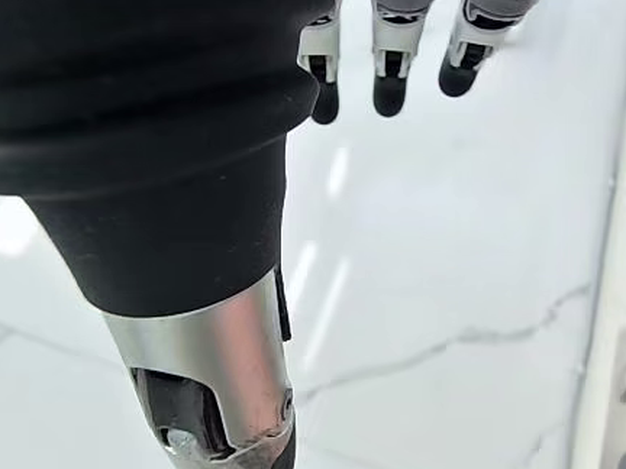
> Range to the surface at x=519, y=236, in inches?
20.2 in.
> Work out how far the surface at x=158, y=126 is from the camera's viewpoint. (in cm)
5.5 cm.
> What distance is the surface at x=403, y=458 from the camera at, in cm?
46.9 cm.
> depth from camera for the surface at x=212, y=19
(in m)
0.052 m.
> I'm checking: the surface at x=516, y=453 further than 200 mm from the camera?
Yep.
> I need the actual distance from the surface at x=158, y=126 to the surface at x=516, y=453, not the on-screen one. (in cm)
50.5 cm.
